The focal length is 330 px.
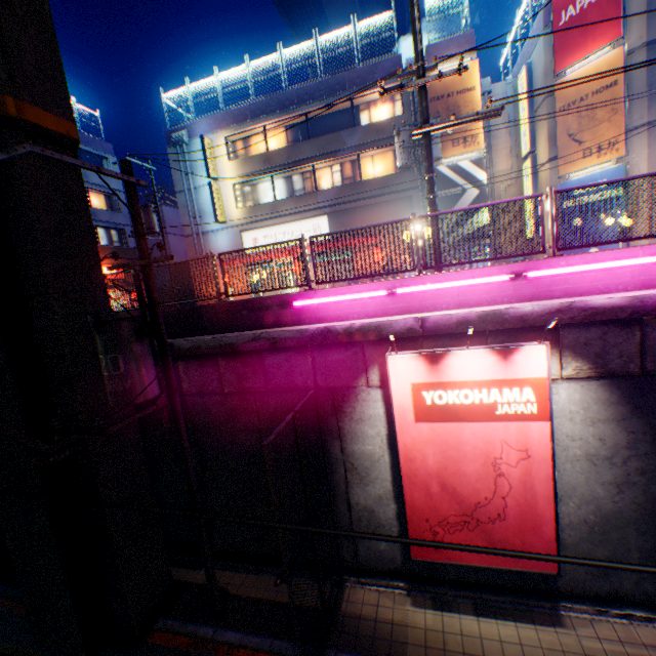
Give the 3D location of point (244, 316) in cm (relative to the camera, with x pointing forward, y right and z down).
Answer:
(803, -205, -29)

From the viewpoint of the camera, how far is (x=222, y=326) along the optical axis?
325 inches

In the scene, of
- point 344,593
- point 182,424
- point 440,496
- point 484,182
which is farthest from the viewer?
point 484,182

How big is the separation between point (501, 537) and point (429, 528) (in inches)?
51.2

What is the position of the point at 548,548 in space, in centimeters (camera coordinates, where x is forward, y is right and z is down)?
(602, 405, 405)

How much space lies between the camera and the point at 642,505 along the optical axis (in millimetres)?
6094

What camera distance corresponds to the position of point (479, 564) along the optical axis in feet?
21.1

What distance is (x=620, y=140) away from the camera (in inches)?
554

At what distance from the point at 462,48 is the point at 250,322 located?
19068 mm

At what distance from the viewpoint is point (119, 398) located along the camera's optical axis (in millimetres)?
5609

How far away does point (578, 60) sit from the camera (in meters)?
14.8

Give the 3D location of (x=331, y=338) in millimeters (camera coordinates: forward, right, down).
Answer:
(6969, 76, 229)

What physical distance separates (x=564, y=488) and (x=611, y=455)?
1.05 meters

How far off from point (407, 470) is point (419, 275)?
13.3 feet

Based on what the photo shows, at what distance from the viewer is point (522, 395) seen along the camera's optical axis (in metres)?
5.70

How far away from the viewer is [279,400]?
7777mm

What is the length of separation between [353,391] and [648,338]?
5.32 metres

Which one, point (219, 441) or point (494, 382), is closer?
point (494, 382)

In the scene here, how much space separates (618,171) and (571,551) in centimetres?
1576

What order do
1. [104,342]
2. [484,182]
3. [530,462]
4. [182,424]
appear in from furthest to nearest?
[484,182] → [182,424] → [530,462] → [104,342]

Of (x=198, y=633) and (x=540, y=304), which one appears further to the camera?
(x=198, y=633)

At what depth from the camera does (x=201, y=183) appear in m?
22.2

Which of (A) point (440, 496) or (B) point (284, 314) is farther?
(B) point (284, 314)
